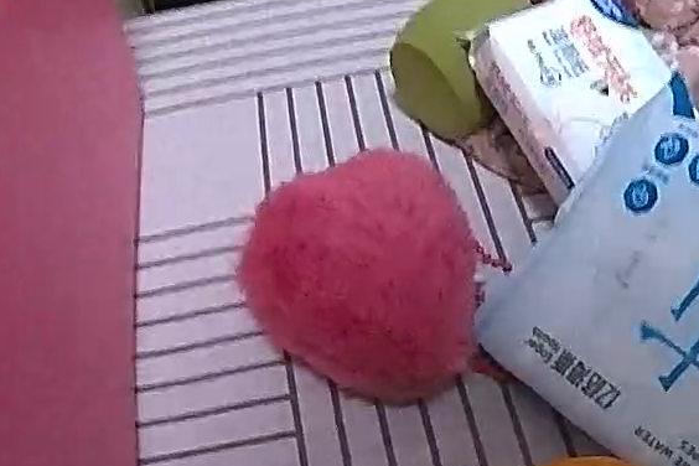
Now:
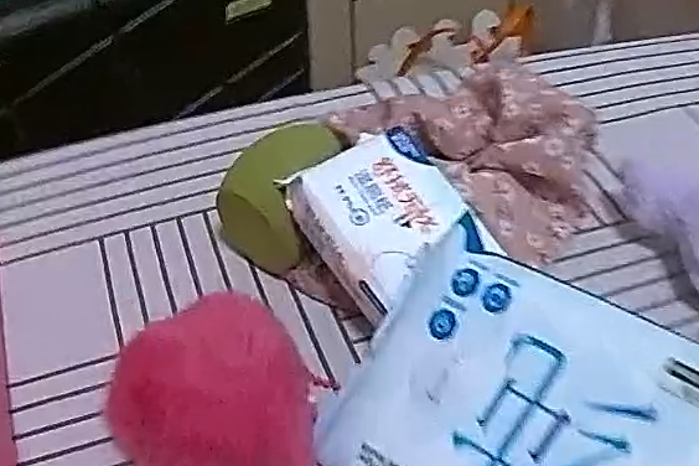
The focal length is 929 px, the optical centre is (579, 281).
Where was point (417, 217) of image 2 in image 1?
[616, 83]
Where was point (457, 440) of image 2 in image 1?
[646, 332]
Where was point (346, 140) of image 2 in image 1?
out of view
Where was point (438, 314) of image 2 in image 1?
[635, 184]
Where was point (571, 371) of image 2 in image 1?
out of view
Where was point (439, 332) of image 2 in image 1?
[635, 206]
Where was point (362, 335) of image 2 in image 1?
[543, 213]
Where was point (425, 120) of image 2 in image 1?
out of view
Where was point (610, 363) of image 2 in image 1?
out of view
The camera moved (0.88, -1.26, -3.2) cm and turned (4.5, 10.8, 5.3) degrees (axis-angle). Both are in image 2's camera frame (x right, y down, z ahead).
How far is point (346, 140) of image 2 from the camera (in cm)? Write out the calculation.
Match in image 1: out of view, so can't triangulate
Depth by eye ≈ 30.1 cm
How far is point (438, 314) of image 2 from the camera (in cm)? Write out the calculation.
Match in image 1: (635, 184)
Lens distortion: small
With the camera's turn undone = (635, 184) rotated by (-4.5, -10.8, -5.3) degrees = (454, 260)
Shift in y = 260 - 314 = -54 px
Pixels from centre = 260 - 281 = -21 px
Depth = (focal length · move down - pixels from centre · move ahead) / shift = (929 · (-1.26) - (-21) · (-3.2)) / (-54) = (-1170.54 - 67.2) / (-54) = -1237.74 / (-54) = 22.9 cm
